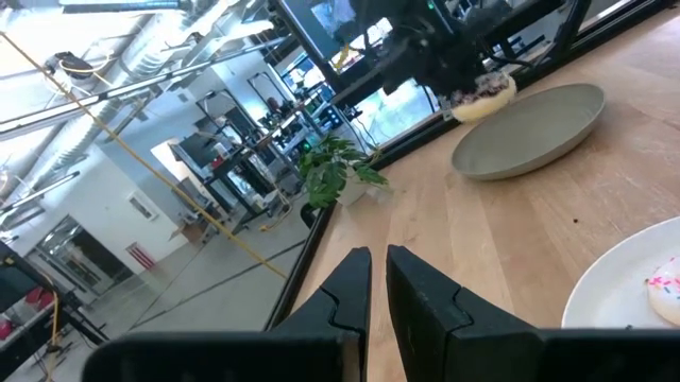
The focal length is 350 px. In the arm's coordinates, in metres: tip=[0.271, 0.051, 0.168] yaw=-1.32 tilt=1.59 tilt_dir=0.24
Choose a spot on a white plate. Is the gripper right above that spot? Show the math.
White plate: pixel (608, 304)
Where the gripper would land: below the picture
Gap right in the picture: about 0.083 m
Gap up in the picture: about 0.091 m
Picture right, in the arm's axes = (cos(yaw), sin(yaw)) = (cos(-1.32), sin(-1.32)) = (0.248, -0.969)
Picture up, in the arm's axes = (-sin(yaw), cos(yaw)) = (0.969, 0.248)
Move = gap right * picture right + gap up * picture up = 0.083 * (0.248, -0.969) + 0.091 * (0.969, 0.248) = (0.109, -0.058) m
Goal = tip + move = (0.271, 0.051) + (0.109, -0.058) = (0.380, -0.007) m
Distance to move = sqrt(0.109^2 + (-0.058)^2) = 0.123 m
Lined up (within 0.02 m)? 0.123 >= 0.02, so no
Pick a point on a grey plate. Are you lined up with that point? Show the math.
Grey plate: pixel (539, 127)
Where the gripper would land: below the picture
Gap right in the picture: about 0.196 m
Gap up in the picture: about 0.357 m
Picture right, in the arm's axes = (cos(yaw), sin(yaw)) = (cos(-1.32), sin(-1.32)) = (0.248, -0.969)
Picture up, in the arm's axes = (-sin(yaw), cos(yaw)) = (0.969, 0.248)
Move = gap right * picture right + gap up * picture up = 0.196 * (0.248, -0.969) + 0.357 * (0.969, 0.248) = (0.395, -0.101) m
Goal = tip + move = (0.271, 0.051) + (0.395, -0.101) = (0.666, -0.050) m
Distance to move = sqrt(0.395^2 + (-0.101)^2) = 0.408 m
Lined up (within 0.02 m)? 0.408 >= 0.02, so no
